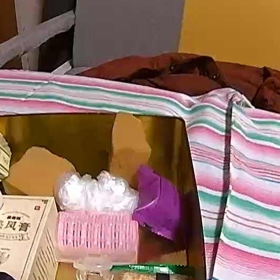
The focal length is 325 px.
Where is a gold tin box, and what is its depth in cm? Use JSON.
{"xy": [195, 234], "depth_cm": 23.3}
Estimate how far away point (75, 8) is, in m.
0.99
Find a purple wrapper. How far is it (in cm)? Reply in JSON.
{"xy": [160, 201], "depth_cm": 25.9}
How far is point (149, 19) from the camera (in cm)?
91.8
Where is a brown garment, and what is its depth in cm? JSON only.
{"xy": [253, 80], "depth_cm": 80.4}
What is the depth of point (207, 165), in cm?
35.7
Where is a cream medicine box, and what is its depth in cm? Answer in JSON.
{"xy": [13, 254], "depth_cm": 19.6}
